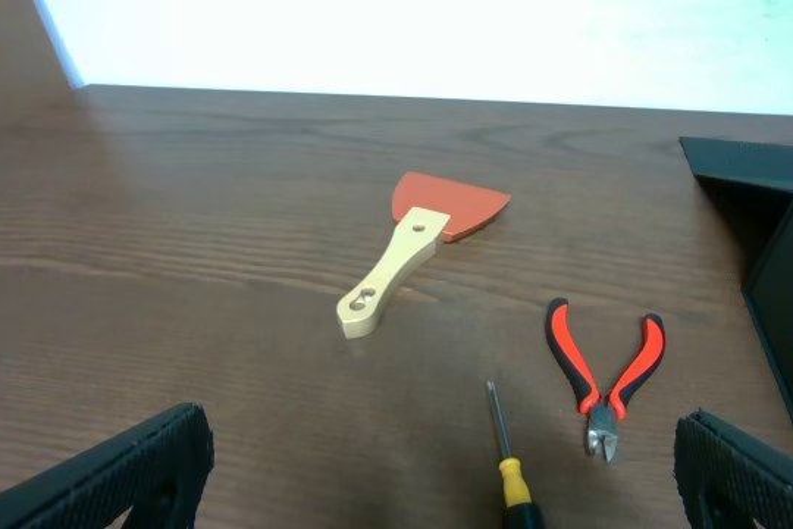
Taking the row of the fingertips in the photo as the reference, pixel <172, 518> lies below it.
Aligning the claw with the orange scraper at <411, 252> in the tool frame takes 0.024 meters to the left and 0.071 meters down.
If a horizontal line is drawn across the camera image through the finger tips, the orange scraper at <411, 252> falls above it.
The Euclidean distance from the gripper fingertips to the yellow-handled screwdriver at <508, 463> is 0.153 meters.
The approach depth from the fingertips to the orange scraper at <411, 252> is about 0.244 meters.
